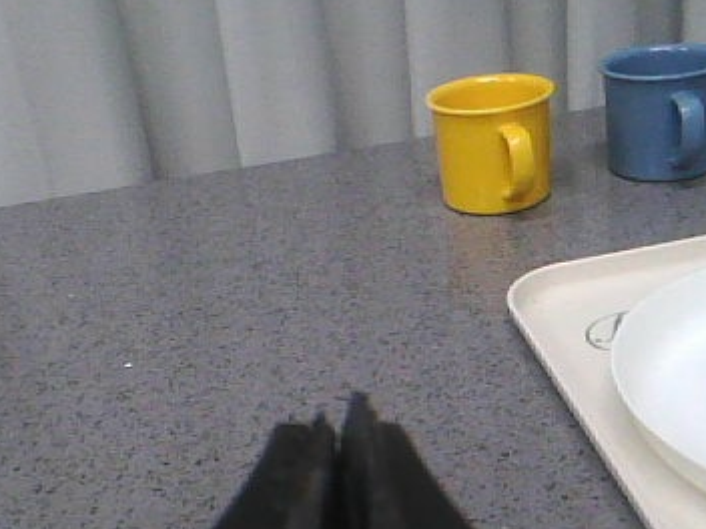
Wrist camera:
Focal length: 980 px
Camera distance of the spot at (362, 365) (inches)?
17.8 in.
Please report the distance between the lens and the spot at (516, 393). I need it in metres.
0.415 m.
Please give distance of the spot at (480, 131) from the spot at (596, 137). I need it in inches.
6.7 in.
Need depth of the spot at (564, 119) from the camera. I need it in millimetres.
759 mm.
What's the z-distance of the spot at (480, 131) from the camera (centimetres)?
57.3 cm.
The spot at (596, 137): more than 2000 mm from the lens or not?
No.
